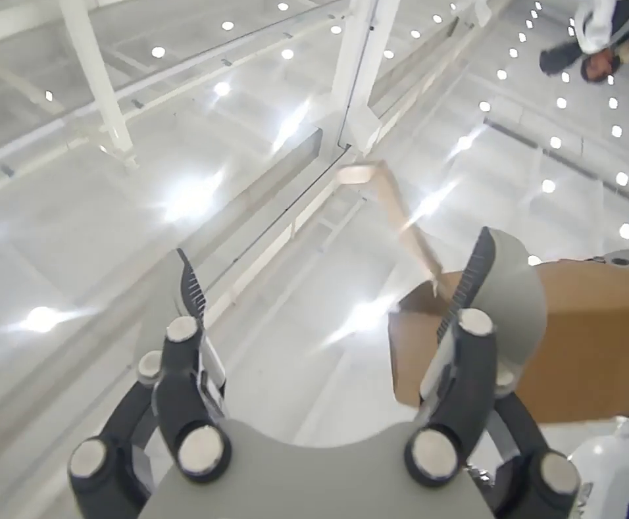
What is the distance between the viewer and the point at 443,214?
4341mm

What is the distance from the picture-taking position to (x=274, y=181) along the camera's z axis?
433.6cm

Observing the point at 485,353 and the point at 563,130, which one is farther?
the point at 563,130

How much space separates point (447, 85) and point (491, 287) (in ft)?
21.520

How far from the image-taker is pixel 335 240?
13.881 feet

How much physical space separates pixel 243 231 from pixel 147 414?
4.063 meters

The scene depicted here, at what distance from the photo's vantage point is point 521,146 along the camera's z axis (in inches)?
187.21

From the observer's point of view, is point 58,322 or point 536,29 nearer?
point 58,322

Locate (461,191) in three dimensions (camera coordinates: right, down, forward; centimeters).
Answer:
(213.6, -97.9, 447.8)

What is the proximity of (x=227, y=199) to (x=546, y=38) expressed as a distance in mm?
6884

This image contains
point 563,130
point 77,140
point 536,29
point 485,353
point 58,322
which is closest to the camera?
point 485,353

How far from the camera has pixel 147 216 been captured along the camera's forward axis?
3542mm

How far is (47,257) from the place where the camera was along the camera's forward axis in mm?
3126

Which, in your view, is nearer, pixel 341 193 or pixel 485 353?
pixel 485 353

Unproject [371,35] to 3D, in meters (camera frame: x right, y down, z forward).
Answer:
(0.774, -2.925, 3.918)

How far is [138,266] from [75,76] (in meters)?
2.720

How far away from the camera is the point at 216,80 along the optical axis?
449.4cm

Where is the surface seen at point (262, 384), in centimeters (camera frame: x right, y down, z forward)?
(-55.0, 138.3, 357.8)

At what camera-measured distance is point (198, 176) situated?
388.6cm

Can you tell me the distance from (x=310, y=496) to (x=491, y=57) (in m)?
7.510

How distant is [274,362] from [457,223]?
2.966 metres

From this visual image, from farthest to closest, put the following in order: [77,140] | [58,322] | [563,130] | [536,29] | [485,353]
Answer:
[536,29] > [563,130] > [77,140] > [58,322] > [485,353]

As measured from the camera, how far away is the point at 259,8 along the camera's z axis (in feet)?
16.339
